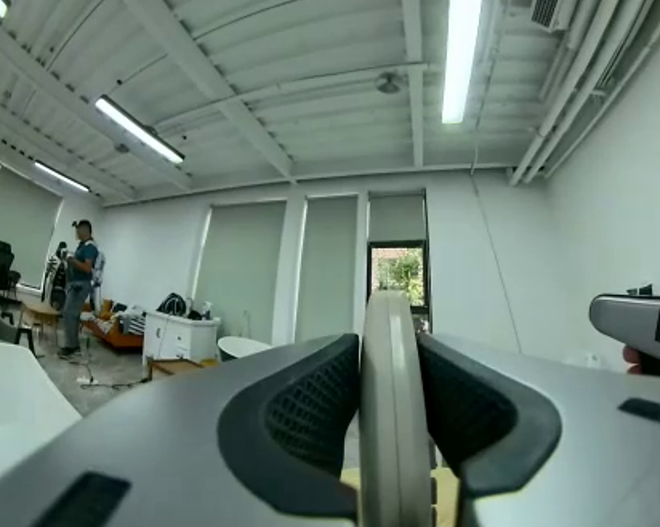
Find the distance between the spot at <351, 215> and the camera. ~345.6 centimeters
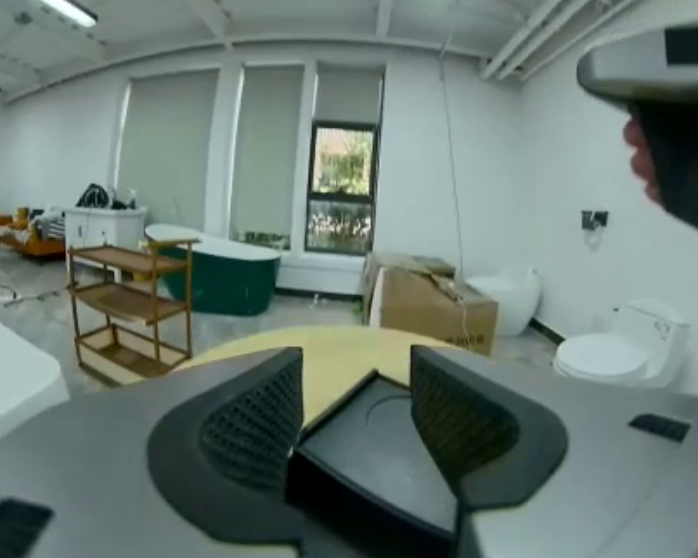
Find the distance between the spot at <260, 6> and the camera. ~175.1 centimeters
